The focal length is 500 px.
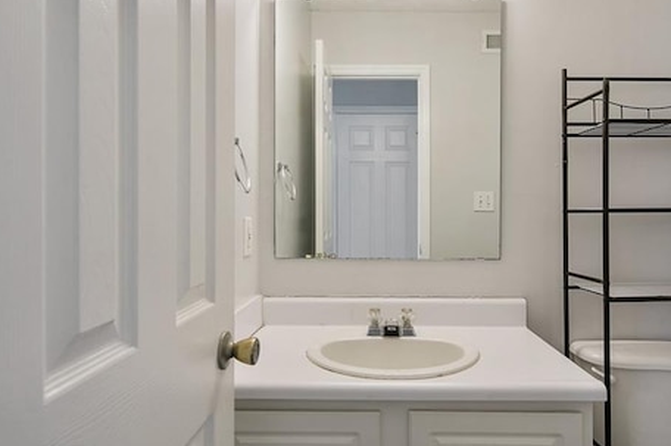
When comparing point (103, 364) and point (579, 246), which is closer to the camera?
point (103, 364)

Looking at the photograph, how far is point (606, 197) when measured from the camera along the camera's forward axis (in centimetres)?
130

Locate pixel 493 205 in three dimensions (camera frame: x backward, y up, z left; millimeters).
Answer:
(-1632, 58, -524)

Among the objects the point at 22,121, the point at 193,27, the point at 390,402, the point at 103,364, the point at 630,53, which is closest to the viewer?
the point at 22,121

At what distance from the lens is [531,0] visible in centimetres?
161

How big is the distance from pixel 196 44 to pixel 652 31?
1.57 meters

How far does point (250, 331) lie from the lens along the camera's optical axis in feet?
4.98

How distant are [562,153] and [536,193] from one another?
155 mm

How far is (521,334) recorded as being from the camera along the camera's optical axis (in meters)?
1.52

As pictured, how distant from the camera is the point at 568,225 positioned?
1614 millimetres

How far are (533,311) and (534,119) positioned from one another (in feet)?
2.08

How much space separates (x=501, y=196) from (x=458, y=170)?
166mm

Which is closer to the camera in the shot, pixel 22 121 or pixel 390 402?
pixel 22 121

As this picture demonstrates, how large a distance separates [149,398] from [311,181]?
47.0 inches

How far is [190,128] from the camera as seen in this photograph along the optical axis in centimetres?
66

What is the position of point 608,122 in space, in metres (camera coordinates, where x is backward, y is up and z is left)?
(-1.28, 0.26, -0.72)

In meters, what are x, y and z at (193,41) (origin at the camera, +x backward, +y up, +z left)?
(-0.67, 0.24, 0.19)

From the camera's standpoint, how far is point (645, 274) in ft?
5.27

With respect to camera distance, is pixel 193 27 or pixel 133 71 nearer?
pixel 133 71

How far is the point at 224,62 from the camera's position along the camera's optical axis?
0.79 meters

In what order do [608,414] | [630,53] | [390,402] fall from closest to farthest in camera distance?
[390,402] < [608,414] < [630,53]

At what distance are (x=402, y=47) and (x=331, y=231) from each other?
0.66 metres

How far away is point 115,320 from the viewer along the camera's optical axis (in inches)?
19.2
